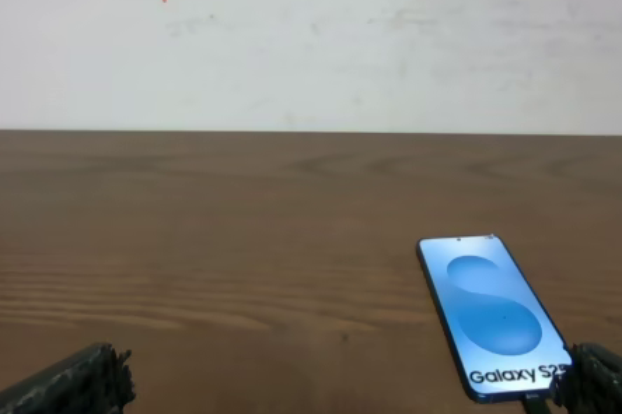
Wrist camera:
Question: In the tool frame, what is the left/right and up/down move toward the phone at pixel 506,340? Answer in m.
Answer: 0.111 m right / 0.140 m down.

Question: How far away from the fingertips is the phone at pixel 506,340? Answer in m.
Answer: 0.242 m.

